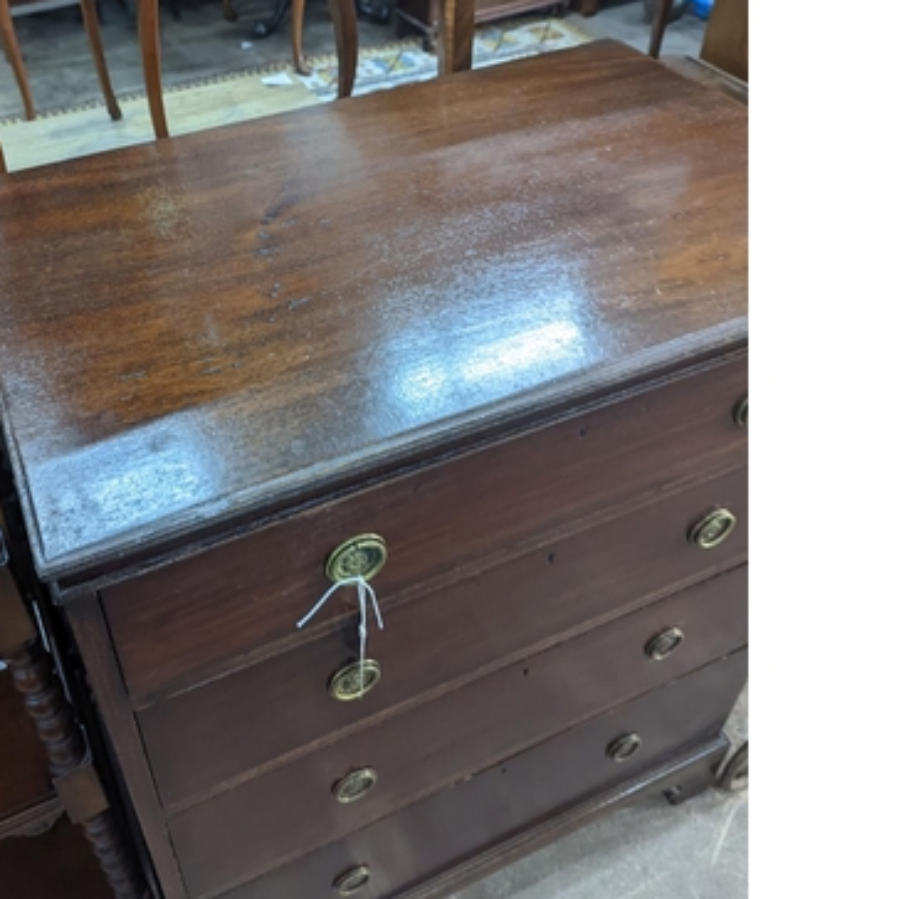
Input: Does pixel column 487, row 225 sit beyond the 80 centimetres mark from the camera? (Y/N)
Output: Y
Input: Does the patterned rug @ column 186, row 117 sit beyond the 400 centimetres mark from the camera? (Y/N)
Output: N
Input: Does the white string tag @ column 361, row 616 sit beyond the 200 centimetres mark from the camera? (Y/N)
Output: N
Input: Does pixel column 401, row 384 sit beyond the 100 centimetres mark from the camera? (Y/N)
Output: Y
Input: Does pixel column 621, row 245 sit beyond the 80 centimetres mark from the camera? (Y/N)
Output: Y
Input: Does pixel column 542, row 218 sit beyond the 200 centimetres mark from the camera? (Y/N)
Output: N
